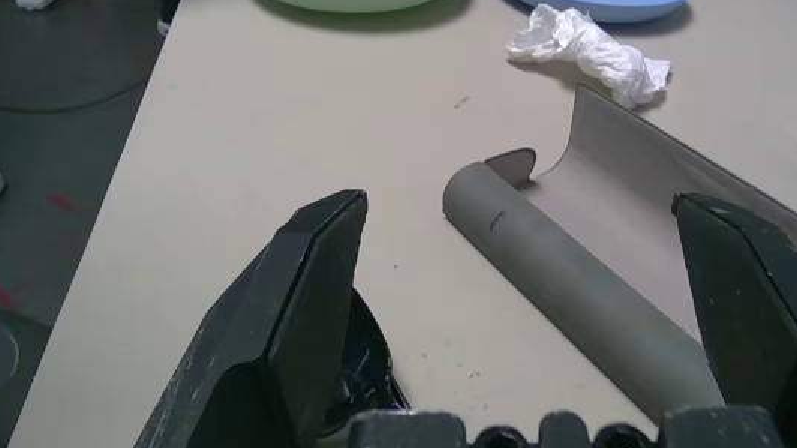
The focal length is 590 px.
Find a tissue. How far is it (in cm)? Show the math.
Position in the image: (567, 35)
Edges: (529, 28), (666, 86)
Size in the image = sqrt((666 - 529)**2 + (86 - 28)**2) = 149 px
True size ~ 10.1 cm
Depth = focal length * true size / size in the image = 590 * 10.1 / 149 = 40.0 cm
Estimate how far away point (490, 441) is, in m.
0.06
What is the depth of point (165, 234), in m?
0.25
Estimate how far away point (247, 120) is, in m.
0.33
